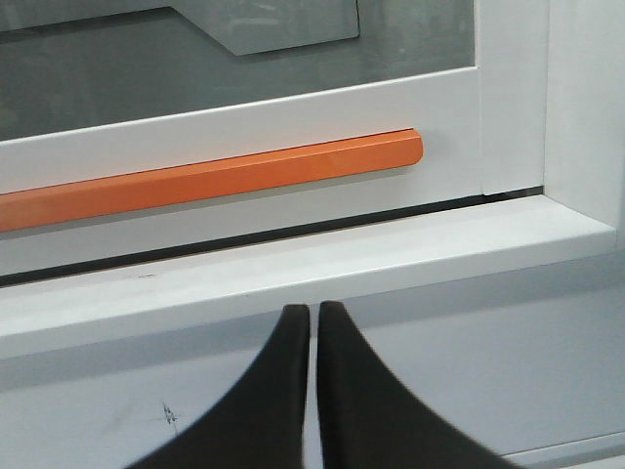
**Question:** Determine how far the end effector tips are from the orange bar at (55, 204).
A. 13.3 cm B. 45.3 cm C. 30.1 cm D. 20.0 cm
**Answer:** C

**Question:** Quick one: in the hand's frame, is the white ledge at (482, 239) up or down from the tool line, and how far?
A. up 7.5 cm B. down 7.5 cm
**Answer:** B

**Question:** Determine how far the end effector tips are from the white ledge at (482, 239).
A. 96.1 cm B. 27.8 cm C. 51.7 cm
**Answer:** B

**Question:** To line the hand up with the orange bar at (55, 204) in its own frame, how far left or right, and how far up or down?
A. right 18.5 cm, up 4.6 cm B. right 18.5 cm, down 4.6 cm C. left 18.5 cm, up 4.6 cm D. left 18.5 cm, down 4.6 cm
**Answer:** D

